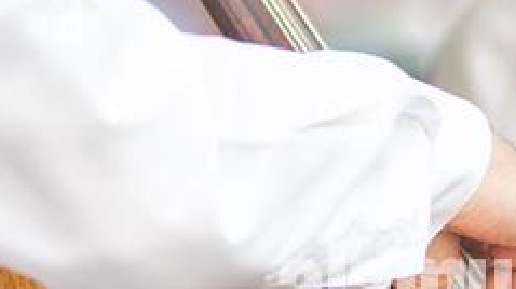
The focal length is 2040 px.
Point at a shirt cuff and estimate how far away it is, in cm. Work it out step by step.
Position in the image: (456, 156)
Endpoints: (435, 236), (463, 100)
Size in the image = sqrt((463 - 435)^2 + (236 - 100)^2) = 139 px
Physical size: about 8.0 cm
Depth = focal length * physical size / size in the image = 2040 * 8.0 / 139 = 117.4 cm
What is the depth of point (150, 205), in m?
1.031
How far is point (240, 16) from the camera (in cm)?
123.0
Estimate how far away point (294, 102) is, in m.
1.086
